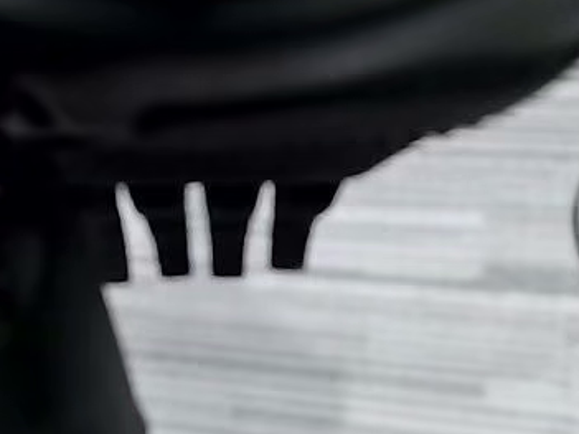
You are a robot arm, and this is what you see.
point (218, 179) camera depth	0.07 metres
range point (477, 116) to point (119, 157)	0.04 metres
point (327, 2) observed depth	0.05 metres
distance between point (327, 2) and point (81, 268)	0.05 metres
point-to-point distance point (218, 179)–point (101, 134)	0.02 metres
